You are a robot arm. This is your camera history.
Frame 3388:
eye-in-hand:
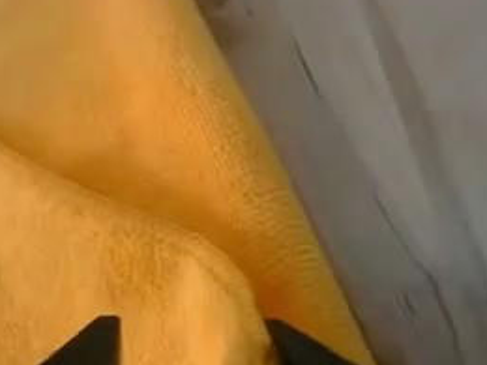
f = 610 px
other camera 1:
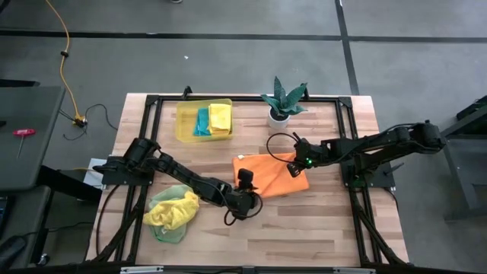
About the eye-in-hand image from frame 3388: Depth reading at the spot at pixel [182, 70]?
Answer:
approx. 157 millimeters
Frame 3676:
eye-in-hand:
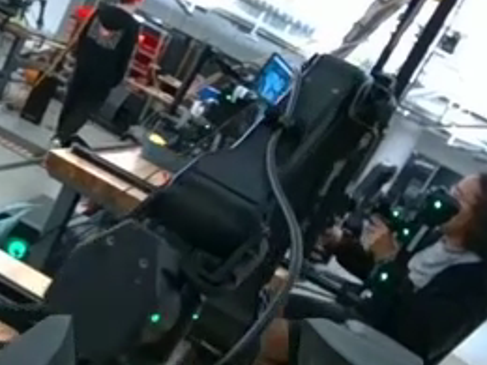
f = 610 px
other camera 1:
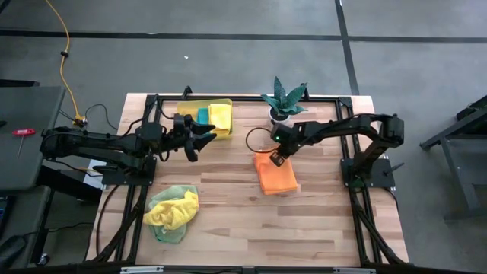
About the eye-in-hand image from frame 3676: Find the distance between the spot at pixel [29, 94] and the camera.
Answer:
approx. 4930 millimeters
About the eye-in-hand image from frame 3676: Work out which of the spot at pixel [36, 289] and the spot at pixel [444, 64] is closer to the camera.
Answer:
the spot at pixel [36, 289]
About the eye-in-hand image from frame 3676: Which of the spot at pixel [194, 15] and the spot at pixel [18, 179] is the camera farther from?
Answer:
the spot at pixel [194, 15]
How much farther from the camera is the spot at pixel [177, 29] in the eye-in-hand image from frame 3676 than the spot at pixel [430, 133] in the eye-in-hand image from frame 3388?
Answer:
4517 millimeters
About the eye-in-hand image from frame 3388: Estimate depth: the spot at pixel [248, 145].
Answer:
approx. 146 millimeters
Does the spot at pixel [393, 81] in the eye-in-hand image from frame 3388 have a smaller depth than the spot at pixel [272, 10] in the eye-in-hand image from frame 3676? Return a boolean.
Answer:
true
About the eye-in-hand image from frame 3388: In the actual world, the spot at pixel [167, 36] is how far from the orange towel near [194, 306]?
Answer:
approx. 73 millimeters
